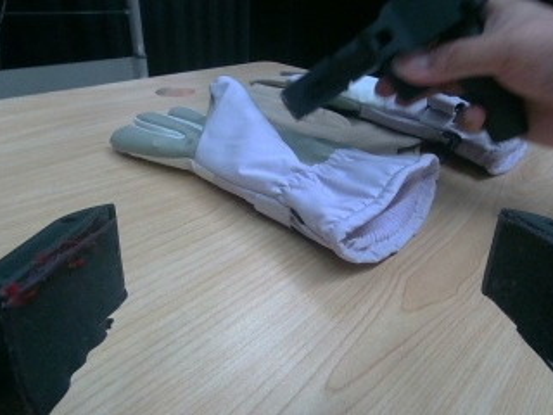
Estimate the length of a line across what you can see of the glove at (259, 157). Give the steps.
Real span ≈ 22.4 cm
Endpoints: (146, 114), (422, 220)
Span in the image = √((422 - 146)² + (220 - 114)²) = 296 px
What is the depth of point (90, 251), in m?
0.076
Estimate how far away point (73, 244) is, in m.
0.071
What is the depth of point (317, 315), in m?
0.173
